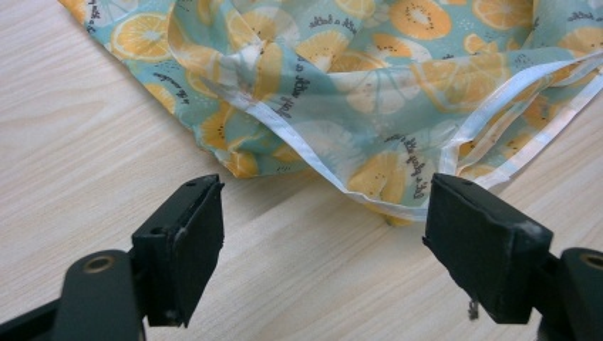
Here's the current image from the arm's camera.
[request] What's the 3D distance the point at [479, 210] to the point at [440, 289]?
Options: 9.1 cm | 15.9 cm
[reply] 9.1 cm
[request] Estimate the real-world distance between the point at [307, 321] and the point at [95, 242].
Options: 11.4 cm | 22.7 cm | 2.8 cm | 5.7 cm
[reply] 11.4 cm
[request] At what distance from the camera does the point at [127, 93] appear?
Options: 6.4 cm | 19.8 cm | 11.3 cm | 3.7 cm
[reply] 19.8 cm
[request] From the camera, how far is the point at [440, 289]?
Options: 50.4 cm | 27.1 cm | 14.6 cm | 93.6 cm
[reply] 14.6 cm
